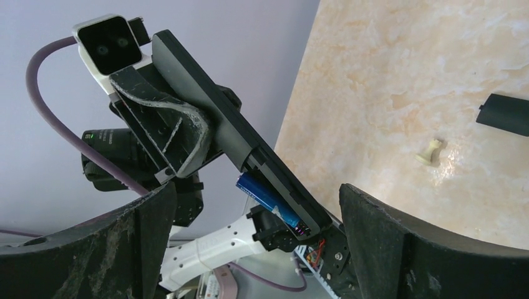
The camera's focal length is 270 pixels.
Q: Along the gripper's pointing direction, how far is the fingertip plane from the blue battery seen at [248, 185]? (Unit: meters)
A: 0.005 meters
